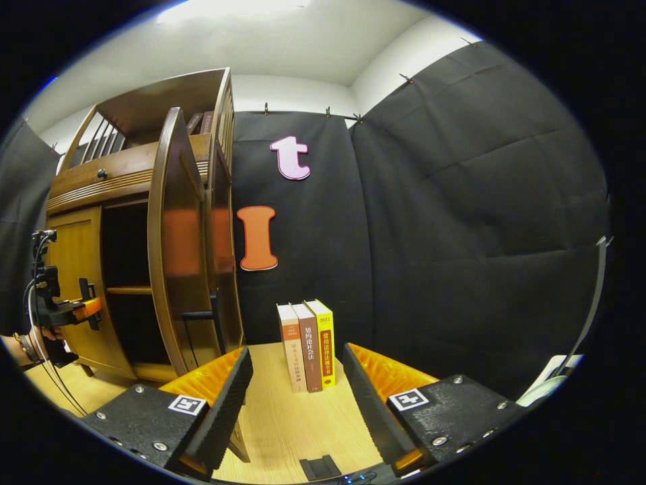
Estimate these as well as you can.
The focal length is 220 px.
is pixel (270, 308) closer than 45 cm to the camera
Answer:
Nope
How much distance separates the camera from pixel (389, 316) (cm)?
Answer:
~92.8 cm
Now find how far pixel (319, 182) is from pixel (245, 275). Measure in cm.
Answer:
~61.8 cm
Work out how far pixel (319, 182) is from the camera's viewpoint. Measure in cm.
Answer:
~103.8 cm
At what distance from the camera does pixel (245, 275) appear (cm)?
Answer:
~89.0 cm
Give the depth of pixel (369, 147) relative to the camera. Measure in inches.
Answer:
~42.5 in
